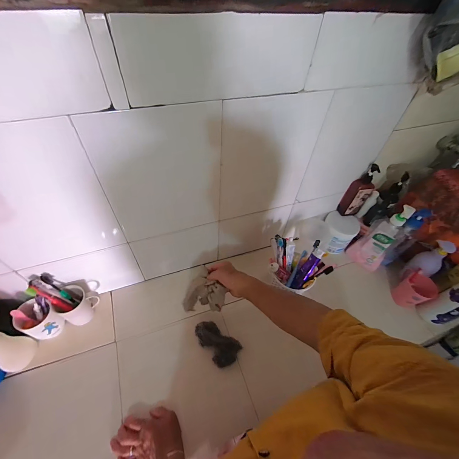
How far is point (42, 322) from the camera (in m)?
0.571
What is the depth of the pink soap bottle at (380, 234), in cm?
79.2
